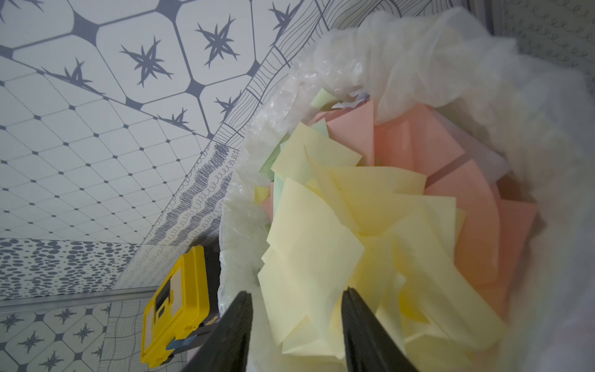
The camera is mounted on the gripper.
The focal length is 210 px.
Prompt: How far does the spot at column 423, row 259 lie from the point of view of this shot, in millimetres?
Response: 89 mm

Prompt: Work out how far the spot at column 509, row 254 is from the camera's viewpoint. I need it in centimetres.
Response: 9 cm

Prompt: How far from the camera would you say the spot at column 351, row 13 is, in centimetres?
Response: 27 cm

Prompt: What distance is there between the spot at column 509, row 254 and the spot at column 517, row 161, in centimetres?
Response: 4 cm

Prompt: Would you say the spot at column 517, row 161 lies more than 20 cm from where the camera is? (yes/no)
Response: No

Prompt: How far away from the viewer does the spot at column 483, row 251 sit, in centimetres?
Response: 10 cm

